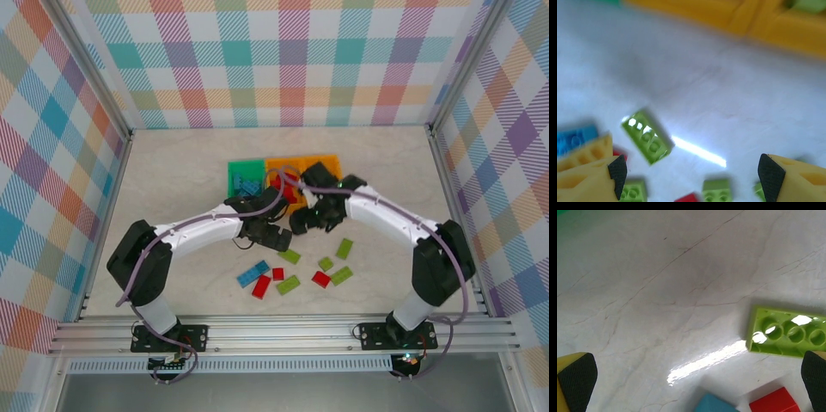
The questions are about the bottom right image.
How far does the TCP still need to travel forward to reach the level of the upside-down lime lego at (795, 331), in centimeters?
5.0 centimeters along the approach axis.

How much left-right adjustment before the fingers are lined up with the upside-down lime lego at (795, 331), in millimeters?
Around 69 millimeters to the right.

